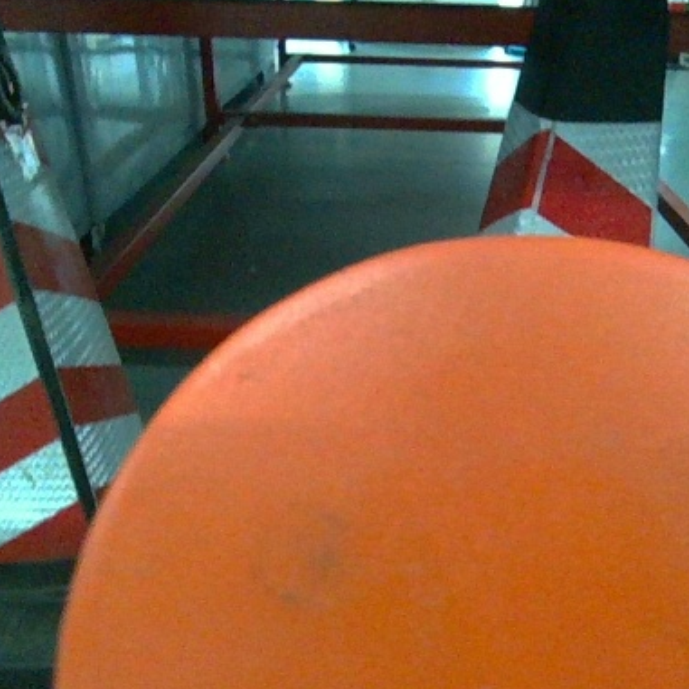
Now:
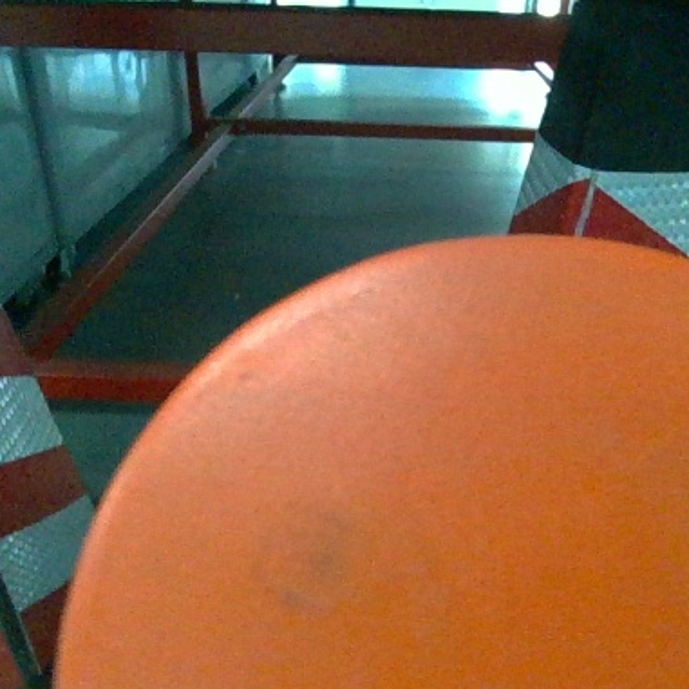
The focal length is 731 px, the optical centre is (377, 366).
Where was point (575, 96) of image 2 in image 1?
[540, 63]
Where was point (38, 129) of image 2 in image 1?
[75, 115]
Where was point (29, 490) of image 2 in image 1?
[100, 394]
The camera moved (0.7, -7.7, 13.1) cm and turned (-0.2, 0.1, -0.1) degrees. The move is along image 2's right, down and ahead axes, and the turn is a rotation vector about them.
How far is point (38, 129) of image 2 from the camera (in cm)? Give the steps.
In image 1: (75, 115)
Lens distortion: small
With the camera's turn undone = (75, 115) rotated by (0.2, -0.1, 0.1) degrees = (74, 111)
Disparity in x = 74 - 38 = 36 px
Pixels from centre = 74 - 377 = -303 px
Depth = (focal length × move right - pixels from centre × move ahead) / disparity = (731 × 0.7 - (-303) × 13.1) / 36 = (511.7 - (-3969.3)) / 36 = 4481 / 36 = 124.5 cm
